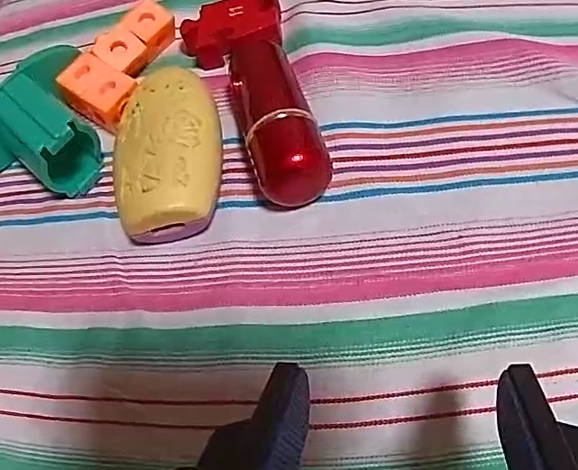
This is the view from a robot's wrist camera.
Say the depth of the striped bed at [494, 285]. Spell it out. sixteen centimetres
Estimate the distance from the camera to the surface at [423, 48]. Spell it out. twenty-two centimetres
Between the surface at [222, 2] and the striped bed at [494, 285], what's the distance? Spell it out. eighteen centimetres
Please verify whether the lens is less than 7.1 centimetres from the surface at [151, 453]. no
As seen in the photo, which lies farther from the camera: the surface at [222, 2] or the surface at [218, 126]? the surface at [222, 2]
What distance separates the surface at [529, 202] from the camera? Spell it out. eighteen centimetres
